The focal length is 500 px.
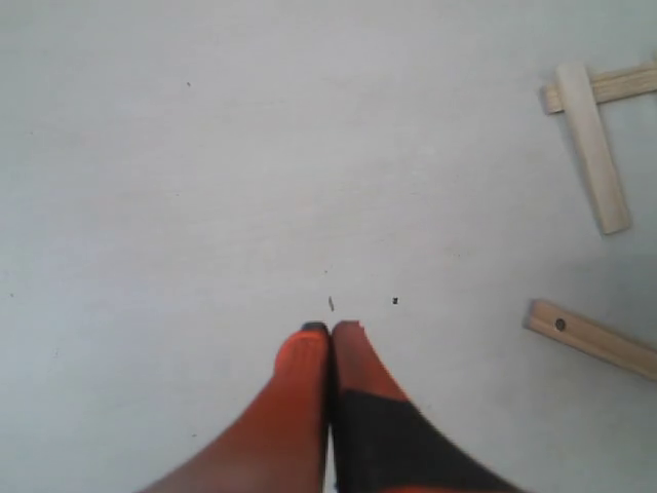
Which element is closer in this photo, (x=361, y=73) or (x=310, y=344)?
(x=310, y=344)

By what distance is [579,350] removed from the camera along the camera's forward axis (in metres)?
0.31

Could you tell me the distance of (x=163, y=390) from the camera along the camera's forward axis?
0.896 feet

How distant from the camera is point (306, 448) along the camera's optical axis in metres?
0.07

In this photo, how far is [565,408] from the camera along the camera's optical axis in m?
0.31

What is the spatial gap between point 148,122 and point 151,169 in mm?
28

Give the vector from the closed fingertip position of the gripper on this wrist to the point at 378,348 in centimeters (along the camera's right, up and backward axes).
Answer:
(2.8, -4.1, -17.5)

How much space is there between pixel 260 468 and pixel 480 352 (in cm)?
26.5

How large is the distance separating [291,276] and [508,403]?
149 mm

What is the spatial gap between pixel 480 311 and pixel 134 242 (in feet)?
0.68

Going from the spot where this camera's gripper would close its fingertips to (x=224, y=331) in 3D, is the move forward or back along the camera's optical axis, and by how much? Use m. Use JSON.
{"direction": "forward", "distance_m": 0.163}

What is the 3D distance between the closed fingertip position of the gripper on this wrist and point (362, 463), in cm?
5.5

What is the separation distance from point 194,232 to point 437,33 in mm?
200

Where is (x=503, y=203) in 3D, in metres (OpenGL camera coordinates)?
(0.111, 0.012, -0.320)

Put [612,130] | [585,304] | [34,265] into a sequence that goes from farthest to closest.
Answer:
[612,130], [585,304], [34,265]

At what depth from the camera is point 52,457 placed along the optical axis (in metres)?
0.26

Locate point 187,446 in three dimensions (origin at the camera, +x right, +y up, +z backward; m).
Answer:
(-0.074, -0.118, -0.271)

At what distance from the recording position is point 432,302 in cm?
30.3

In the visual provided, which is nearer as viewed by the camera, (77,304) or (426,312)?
(77,304)

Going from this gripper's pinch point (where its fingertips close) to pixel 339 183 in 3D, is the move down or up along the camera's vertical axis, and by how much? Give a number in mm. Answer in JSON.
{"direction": "up", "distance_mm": 56}

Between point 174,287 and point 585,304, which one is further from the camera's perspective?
point 585,304

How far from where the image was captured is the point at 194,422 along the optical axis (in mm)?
273

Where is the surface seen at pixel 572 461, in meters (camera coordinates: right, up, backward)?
(0.145, -0.141, -0.302)

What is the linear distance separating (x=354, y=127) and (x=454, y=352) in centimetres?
14.8

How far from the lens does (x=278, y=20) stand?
31.4 centimetres

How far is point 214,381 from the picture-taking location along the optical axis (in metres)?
0.28

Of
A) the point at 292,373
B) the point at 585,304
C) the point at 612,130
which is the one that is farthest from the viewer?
the point at 612,130
